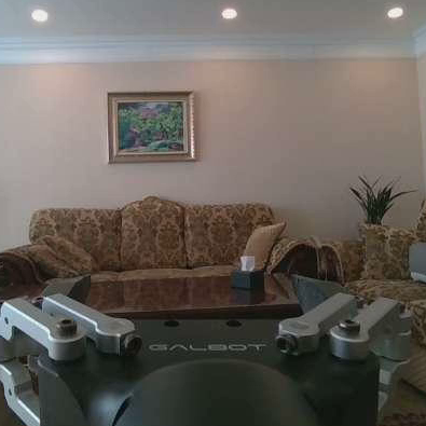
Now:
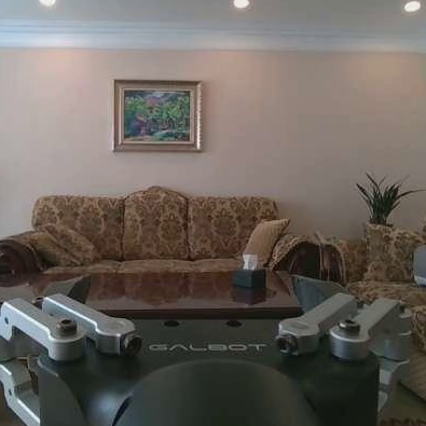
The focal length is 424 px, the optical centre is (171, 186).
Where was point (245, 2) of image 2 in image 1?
[233, 13]
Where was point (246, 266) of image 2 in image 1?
[244, 268]
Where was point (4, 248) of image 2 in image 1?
[3, 261]
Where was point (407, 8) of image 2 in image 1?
[390, 14]
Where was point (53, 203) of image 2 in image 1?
[50, 216]
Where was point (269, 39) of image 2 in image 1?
[258, 49]
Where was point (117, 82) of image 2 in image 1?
[110, 95]
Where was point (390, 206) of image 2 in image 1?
[384, 208]
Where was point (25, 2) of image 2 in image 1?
[17, 19]
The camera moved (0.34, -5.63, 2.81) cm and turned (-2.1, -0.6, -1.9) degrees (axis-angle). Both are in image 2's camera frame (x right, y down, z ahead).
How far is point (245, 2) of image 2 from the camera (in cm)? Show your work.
Same point in image 1: (233, 13)
Lens distortion: small
Corrected for the turn = (233, 13) rotated by (2.1, 0.6, 1.9) degrees = (245, -3)
Parallax in y = -3 - 2 = -5 px, too small to triangulate
Depth: about 345.0 cm
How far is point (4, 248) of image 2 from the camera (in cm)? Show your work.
Same point in image 1: (3, 261)
Lens distortion: small
Corrected for the turn = (3, 261) rotated by (2.1, 0.6, 1.9) degrees = (7, 239)
Parallax in y = 239 - 248 = -9 px, too small to triangulate
Depth: about 285.2 cm
